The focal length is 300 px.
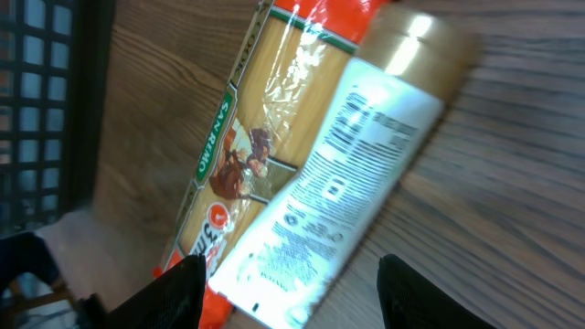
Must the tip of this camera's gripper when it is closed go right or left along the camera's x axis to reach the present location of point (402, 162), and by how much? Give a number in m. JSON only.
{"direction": "right", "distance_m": 0.053}

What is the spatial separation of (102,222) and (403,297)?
434 mm

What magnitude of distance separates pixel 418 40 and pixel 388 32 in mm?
13

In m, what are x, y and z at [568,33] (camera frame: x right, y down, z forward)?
(0.117, -0.055, 0.124)

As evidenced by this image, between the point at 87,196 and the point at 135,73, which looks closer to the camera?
the point at 135,73

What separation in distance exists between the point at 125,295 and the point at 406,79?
41.0cm

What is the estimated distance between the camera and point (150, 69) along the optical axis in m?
0.313

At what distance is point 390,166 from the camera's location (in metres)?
0.137

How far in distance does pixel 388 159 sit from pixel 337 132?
0.086ft

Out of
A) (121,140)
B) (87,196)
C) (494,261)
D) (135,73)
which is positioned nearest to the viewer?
(494,261)

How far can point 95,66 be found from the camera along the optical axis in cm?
35.7

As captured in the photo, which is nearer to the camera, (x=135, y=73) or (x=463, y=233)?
(x=463, y=233)

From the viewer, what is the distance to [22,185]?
1.097 ft

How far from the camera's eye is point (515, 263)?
0.138 metres

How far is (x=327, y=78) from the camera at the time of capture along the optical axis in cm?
16.3

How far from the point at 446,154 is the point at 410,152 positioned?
0.029 metres

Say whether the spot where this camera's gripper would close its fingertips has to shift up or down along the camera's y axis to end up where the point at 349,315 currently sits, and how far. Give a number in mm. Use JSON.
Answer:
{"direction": "down", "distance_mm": 63}

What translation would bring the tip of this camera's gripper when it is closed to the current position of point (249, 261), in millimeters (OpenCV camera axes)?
(-25, 28, 94)

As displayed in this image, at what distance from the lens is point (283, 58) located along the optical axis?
166 millimetres

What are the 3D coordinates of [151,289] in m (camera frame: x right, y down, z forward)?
(-0.033, 0.030, 0.069)

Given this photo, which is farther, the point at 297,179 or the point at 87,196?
the point at 87,196

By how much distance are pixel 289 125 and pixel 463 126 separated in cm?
9.1

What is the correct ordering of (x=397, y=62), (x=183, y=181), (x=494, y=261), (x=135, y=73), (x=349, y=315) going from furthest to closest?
(x=135, y=73) > (x=183, y=181) > (x=349, y=315) > (x=494, y=261) > (x=397, y=62)

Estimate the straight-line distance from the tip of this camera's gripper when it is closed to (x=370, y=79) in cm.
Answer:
8.4

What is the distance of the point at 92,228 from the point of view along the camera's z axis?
0.421 meters

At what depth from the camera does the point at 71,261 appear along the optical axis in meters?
0.475

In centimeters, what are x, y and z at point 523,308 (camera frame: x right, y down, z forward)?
(10.9, 6.8, 13.7)
